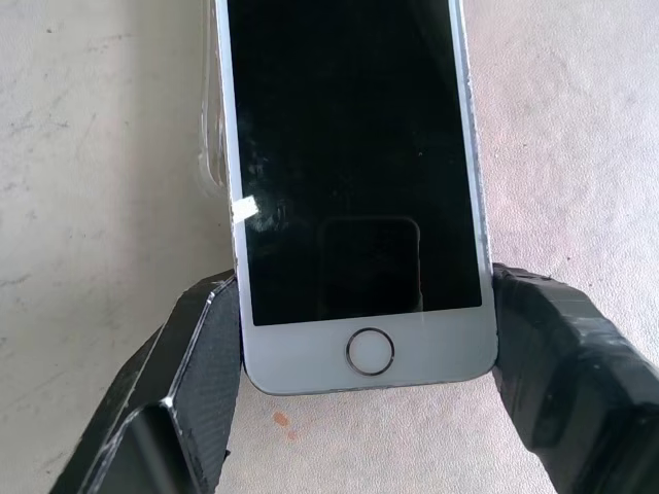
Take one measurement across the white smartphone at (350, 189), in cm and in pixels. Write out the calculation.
Physical size ≈ 5.5 cm
Opposite edges: (231, 200), (479, 178)
Apparent size = √((479 − 231)² + (200 − 178)²) = 249 px
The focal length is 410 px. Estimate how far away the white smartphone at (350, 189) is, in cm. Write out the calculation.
Depth = focal length × physical size ÷ apparent size = 410 × 5.5 ÷ 249 = 9.1 cm
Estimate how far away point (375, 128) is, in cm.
9.0
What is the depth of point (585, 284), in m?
0.111
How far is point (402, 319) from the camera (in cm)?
8.7
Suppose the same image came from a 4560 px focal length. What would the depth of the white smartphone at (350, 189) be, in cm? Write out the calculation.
Depth = focal length × physical size ÷ apparent size = 4560 × 5.5 ÷ 249 = 100.7 cm
